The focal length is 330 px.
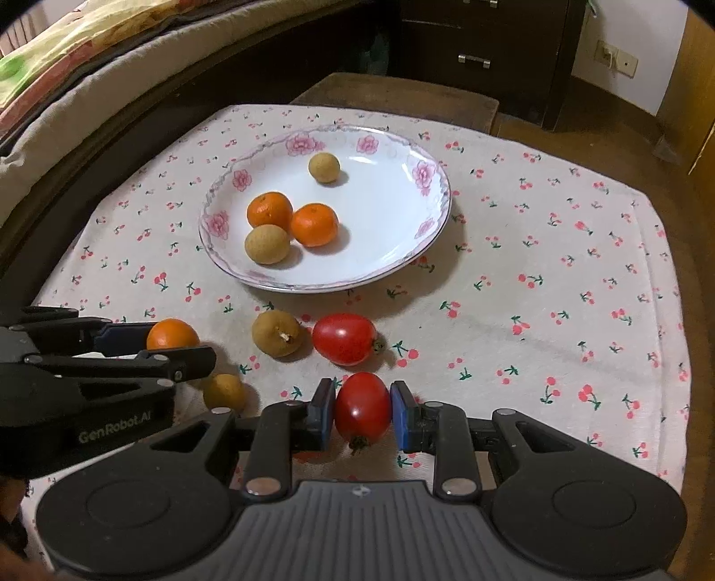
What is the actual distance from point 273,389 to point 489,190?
9.44 inches

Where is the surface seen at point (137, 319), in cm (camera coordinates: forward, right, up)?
(21.9, -17.6, -0.7)

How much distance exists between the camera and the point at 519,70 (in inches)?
26.73

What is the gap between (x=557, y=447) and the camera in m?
0.069

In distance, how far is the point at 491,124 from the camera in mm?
354

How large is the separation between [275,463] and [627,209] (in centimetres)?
36.9

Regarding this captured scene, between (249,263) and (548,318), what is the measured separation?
20.8 cm

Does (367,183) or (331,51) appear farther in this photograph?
(331,51)

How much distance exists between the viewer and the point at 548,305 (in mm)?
206

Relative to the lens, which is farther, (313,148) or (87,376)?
(313,148)

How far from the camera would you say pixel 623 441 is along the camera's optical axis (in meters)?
0.151

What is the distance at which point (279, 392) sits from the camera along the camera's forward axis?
0.625 ft

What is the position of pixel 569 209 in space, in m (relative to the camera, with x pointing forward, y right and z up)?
(0.251, 0.189, 0.092)

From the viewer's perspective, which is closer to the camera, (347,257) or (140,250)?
(347,257)

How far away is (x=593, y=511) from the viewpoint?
41 mm

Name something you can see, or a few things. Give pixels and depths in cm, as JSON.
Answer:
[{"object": "smooth shiny tomato", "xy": [362, 409], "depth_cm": 12.8}]

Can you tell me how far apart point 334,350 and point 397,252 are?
0.080 metres

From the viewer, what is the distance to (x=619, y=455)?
5.83 inches
